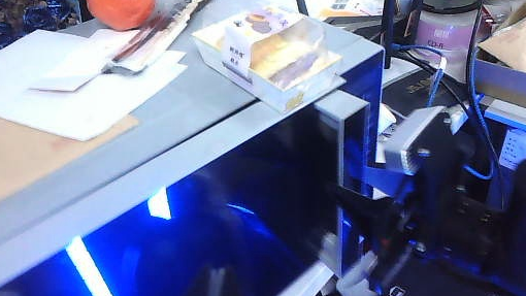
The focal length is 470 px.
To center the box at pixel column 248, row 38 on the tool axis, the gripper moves 7 millimetres to the left and 83 millimetres down.
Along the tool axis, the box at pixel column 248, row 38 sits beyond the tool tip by 315 millimetres.
